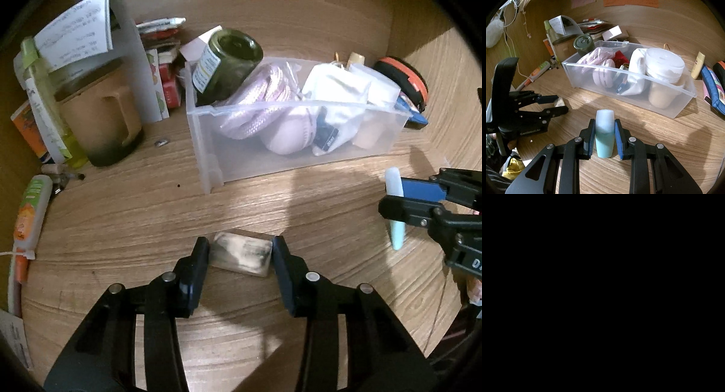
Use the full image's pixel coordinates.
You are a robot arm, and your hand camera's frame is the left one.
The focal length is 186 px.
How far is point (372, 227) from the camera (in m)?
0.134
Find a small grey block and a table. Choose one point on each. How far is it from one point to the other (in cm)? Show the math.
Small grey block: at (240, 256), depth ≈ 11.4 cm
Table: at (151, 211), depth ≈ 14.7 cm
Difference across the image ≈ 8.1 cm
Depth difference = 14.7 - 11.4 = 3.3 cm
Total distance = √(difference across the image² + depth difference²) = √(8.1² + 3.3²) = 8.7 cm
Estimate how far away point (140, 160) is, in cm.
18.7
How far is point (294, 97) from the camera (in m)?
0.135
